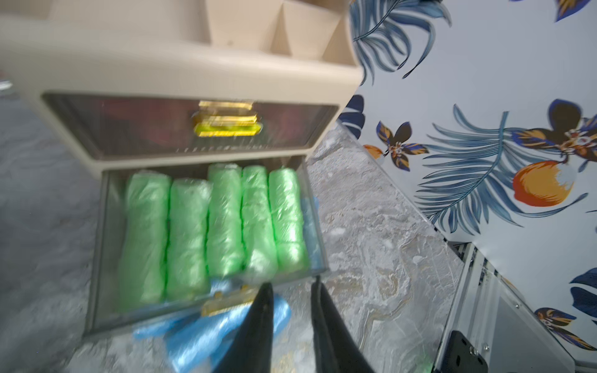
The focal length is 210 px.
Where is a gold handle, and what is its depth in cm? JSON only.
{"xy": [226, 124], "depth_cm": 15.6}
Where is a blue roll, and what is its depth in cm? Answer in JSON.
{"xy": [207, 336], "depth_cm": 22.8}
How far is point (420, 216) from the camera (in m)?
0.483
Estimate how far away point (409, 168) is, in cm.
53.3
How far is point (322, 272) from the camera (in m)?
0.203
